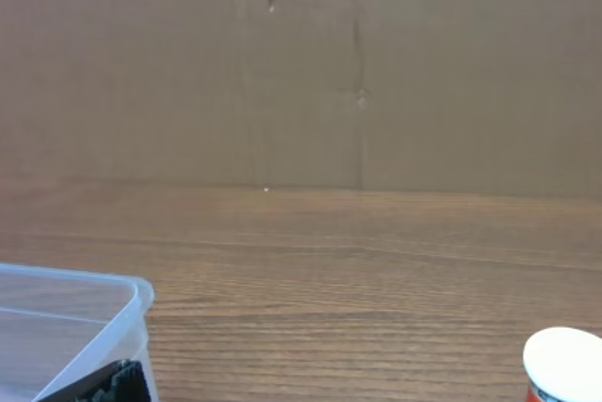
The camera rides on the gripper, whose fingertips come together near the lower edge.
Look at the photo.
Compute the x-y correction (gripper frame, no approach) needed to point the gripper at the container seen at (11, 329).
9.5 in left / 5.3 in down
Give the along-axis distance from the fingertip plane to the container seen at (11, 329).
7.2 in
